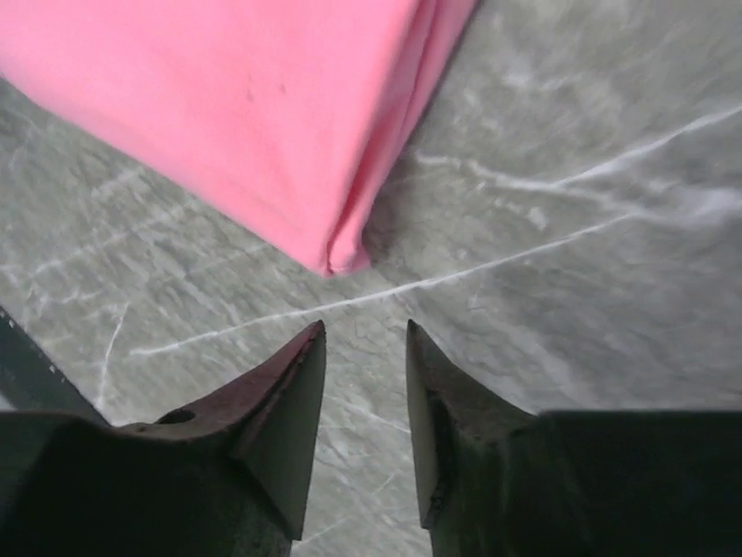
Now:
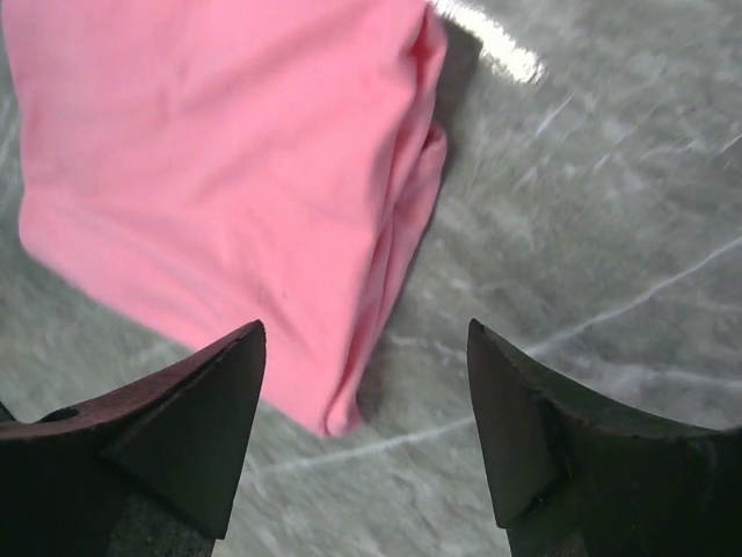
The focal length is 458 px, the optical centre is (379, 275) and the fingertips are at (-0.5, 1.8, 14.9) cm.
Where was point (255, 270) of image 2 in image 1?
[247, 52]
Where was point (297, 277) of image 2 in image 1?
[303, 59]
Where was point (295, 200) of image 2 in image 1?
out of view
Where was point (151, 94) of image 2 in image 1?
out of view
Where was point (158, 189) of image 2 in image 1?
out of view
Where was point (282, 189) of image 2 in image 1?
out of view
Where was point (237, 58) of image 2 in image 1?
out of view
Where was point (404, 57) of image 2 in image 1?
out of view
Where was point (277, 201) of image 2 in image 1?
out of view
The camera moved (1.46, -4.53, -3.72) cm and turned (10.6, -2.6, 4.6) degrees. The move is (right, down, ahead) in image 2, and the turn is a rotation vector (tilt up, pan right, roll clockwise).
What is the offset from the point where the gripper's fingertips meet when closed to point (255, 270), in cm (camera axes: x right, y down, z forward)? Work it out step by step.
Same point in image 1: (247, 52)
Lens distortion: small
Without the rotation = (247, 52) rotated by (-10.6, 2.6, -4.6) degrees = (264, 160)
Disparity in y = 160 - 270 = -110 px
Pixels from centre = 160 - 275 = -115 px
Depth = (focal length × move down - pixels from centre × move ahead) / disparity = (458 × (-4.53) - (-115) × (-3.72)) / (-110) = (-2074.74 - 427.8) / (-110) = -2502.54 / (-110) = 22.8 cm
Right of the camera = (x - centre x) × depth / focal length = (255 - 379) × 22.8 / 458 = -6.2 cm
Down from the camera = (y - centre y) × depth / focal length = (270 - 275) × 22.8 / 458 = -0.2 cm
From the fingertips = (right, down, depth) - fingertips = (-6.2, -0.2, 22.8) - (-0.5, 1.8, 14.9) = (-5.7, -2.0, 7.9) cm
Between the fingers? no
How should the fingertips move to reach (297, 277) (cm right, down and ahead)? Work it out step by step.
Same point in image 1: (303, 59)
Lens distortion: small
Without the rotation = (303, 59) rotated by (-10.6, 2.6, -4.6) degrees = (316, 162)
Disparity in y = 162 - 277 = -115 px
Pixels from centre = 162 - 275 = -113 px
Depth = (focal length × move down - pixels from centre × move ahead) / disparity = (458 × (-4.53) - (-113) × (-3.72)) / (-115) = (-2074.74 - 420.36) / (-115) = -2495.1 / (-115) = 21.7 cm
Right of the camera = (x - centre x) × depth / focal length = (297 - 379) × 21.7 / 458 = -3.9 cm
Down from the camera = (y - centre y) × depth / focal length = (277 - 275) × 21.7 / 458 = 0.1 cm
From the fingertips = (right, down, depth) - fingertips = (-3.9, 0.1, 21.7) - (-0.5, 1.8, 14.9) = (-3.4, -1.7, 6.8) cm
Between the fingers? no
